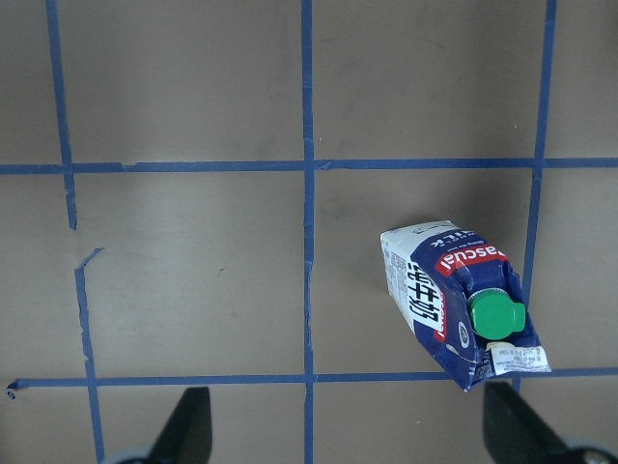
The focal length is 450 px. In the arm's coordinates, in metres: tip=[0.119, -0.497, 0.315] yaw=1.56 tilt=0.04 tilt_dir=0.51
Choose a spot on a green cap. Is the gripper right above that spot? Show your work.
Green cap: at (496, 316)
Where the gripper would land: (317, 243)
Offset right in the picture ~ 0.111 m
Offset up in the picture ~ -0.019 m
Picture right, in the arm's axes = (cos(yaw), sin(yaw)) = (cos(1.56), sin(1.56)) = (0.011, 1.000)
Picture up, in the arm's axes = (-sin(yaw), cos(yaw)) = (-1.000, 0.011)
Move = offset right * picture right + offset up * picture up = 0.111 * (0.011, 1.000) + (-0.019) * (-1.000, 0.011) = (0.020, 0.111) m
Target = tip + move = (0.119, -0.497) + (0.020, 0.111) = (0.139, -0.386) m
Distance to move = sqrt(0.020**2 + 0.111**2) = 0.113 m
Lined up (within 0.02 m)? 0.113 >= 0.02, so no
